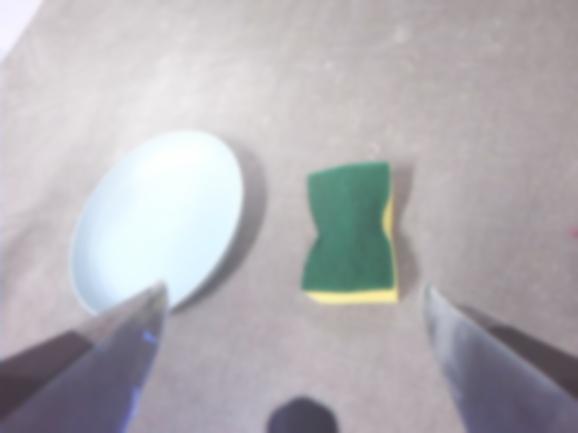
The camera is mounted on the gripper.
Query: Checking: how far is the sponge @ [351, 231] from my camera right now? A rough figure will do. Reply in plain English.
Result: From the viewpoint of this photo, the sponge @ [351, 231] is 30 cm away.
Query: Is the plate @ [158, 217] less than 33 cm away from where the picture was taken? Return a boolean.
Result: False
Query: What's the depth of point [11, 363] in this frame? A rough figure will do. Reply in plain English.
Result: Along the camera's viewing axis, point [11, 363] is 6 cm out.
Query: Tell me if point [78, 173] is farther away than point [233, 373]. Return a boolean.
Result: True
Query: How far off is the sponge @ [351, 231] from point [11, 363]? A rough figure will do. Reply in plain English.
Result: The distance separating point [11, 363] and the sponge @ [351, 231] is roughly 25 cm.
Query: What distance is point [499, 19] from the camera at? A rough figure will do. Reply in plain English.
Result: The camera sees point [499, 19] at a depth of 36 cm.
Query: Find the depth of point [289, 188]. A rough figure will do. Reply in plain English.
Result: Point [289, 188] is at a depth of 37 cm.
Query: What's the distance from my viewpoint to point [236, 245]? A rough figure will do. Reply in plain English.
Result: In this image, the depth of point [236, 245] is roughly 37 cm.
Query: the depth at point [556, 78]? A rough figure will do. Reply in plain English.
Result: In camera coordinates, point [556, 78] has a depth of 31 cm.
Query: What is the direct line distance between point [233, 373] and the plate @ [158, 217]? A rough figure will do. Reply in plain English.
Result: Between point [233, 373] and the plate @ [158, 217], the distance is 18 cm.
